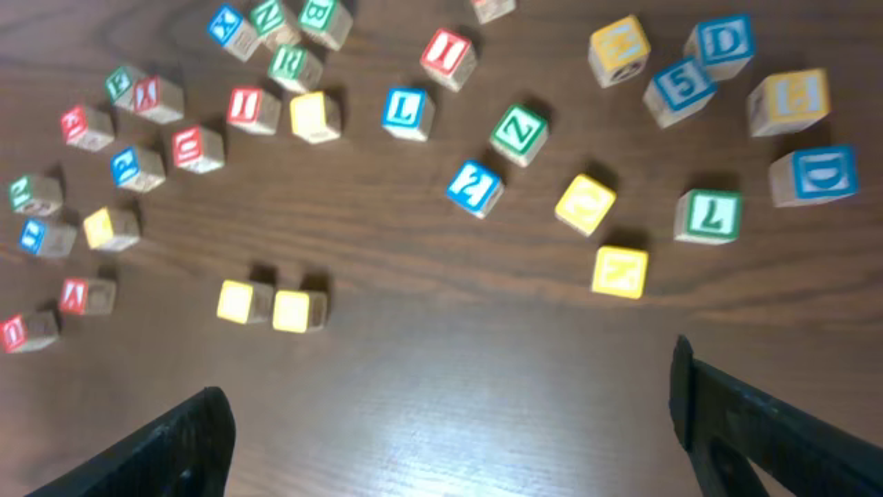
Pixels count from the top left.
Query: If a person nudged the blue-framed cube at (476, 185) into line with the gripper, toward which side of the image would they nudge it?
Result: left
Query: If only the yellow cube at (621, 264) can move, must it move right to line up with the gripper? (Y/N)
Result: N
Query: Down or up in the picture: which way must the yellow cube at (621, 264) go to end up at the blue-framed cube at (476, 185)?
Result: up
